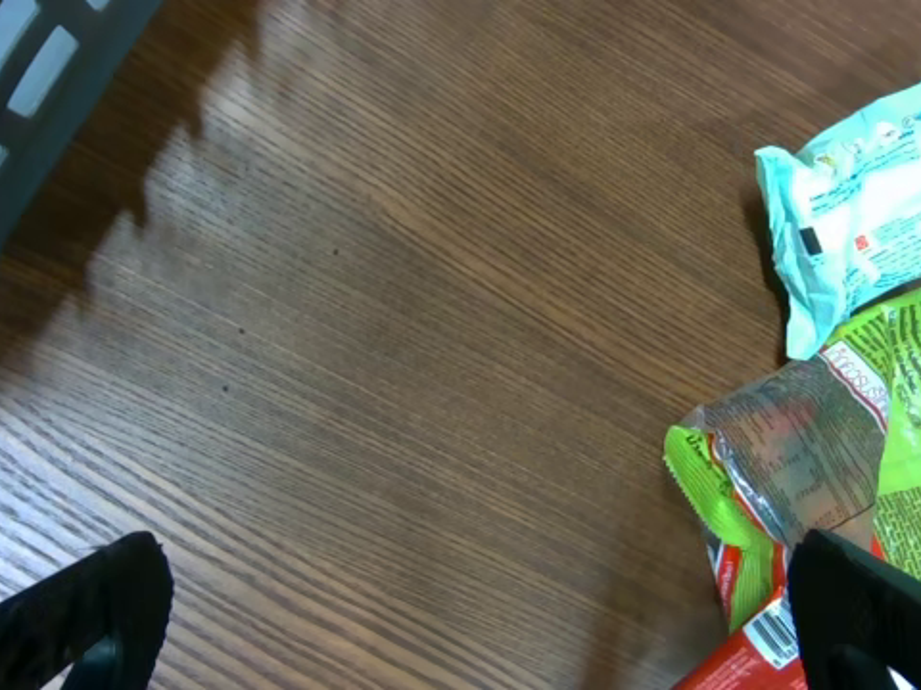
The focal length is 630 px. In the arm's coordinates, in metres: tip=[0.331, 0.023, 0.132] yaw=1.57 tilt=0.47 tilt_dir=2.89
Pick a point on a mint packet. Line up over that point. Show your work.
Mint packet: at (897, 202)
Spot straight below the gripper: (432, 434)
Offset right in the image ≈ 0.171 m
Offset up in the image ≈ 0.089 m
Image right, in the arm's axes = (cos(yaw), sin(yaw)) = (cos(1.57), sin(1.57)) = (0.001, 1.000)
Image up, in the arm's axes = (-sin(yaw), cos(yaw)) = (-1.000, 0.001)
Move = offset right × image right + offset up × image up = 0.171 × (0.001, 1.000) + 0.089 × (-1.000, 0.001) = (-0.089, 0.171) m
Target = tip + move = (0.331, 0.023) + (-0.089, 0.171) = (0.242, 0.194) m
Distance to move = √((-0.089)² + 0.171²) = 0.193 m
Lined up already (within 0.02 m)? 0.193 ≥ 0.02, so no
